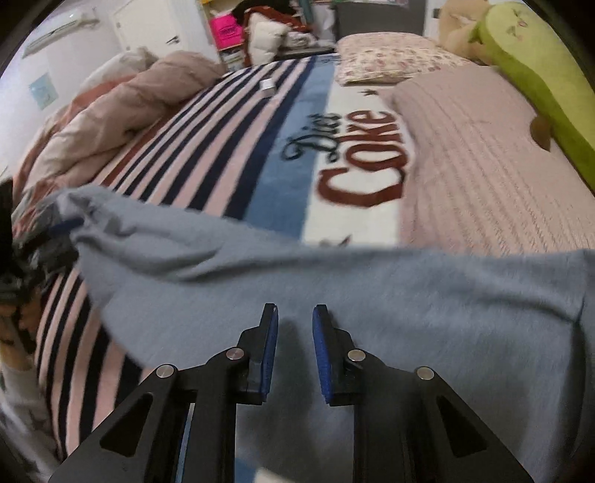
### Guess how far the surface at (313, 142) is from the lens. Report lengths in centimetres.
Roughly 28.8 centimetres from the viewpoint.

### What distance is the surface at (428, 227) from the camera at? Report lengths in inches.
Looks like 6.1 inches.

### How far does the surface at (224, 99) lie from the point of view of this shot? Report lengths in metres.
Somewhere near 0.513 metres.

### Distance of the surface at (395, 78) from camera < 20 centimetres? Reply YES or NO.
NO.

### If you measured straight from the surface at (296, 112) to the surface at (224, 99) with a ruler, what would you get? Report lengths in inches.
Approximately 12.0 inches.

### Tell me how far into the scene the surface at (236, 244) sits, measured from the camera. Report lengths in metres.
Maybe 0.202 metres.

